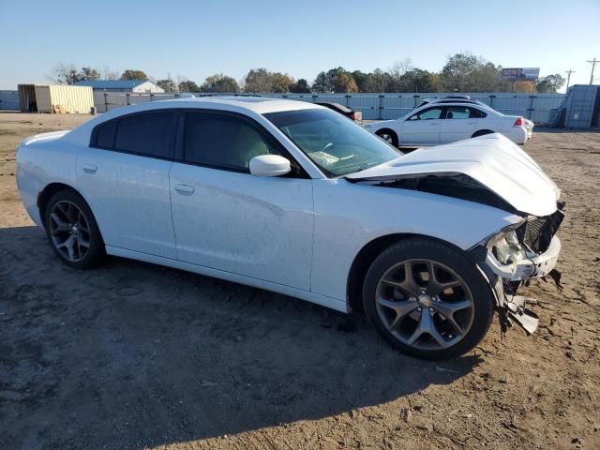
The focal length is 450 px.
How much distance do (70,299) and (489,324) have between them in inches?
132

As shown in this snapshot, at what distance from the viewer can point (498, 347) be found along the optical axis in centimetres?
315

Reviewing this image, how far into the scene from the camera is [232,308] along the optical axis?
12.2ft

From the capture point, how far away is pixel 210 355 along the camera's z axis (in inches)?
121

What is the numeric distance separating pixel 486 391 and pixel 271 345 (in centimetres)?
142

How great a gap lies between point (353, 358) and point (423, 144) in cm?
1295

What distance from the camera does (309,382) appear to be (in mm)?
2816

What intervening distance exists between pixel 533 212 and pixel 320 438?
1.87 m

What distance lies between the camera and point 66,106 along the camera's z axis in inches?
1837

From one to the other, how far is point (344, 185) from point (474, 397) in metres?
1.55

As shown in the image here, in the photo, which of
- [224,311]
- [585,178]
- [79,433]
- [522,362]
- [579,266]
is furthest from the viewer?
[585,178]

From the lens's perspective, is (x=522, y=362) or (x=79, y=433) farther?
(x=522, y=362)

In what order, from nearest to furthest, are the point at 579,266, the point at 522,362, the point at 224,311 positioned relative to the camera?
the point at 522,362, the point at 224,311, the point at 579,266

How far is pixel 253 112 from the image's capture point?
3568mm

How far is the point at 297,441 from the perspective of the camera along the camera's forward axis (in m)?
2.35

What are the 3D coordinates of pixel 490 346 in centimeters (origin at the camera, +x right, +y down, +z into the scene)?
(133, 85, 316)

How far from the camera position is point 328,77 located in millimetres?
78000

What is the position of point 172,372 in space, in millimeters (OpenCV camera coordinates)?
(-820, 953, 2914)

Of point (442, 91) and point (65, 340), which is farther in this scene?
point (442, 91)

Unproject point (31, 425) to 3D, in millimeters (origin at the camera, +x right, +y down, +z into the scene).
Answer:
(-1457, 1085, 2449)

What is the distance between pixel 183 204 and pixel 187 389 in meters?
1.49

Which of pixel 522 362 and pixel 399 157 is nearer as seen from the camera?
pixel 522 362

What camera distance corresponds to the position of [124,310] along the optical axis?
3.72 meters
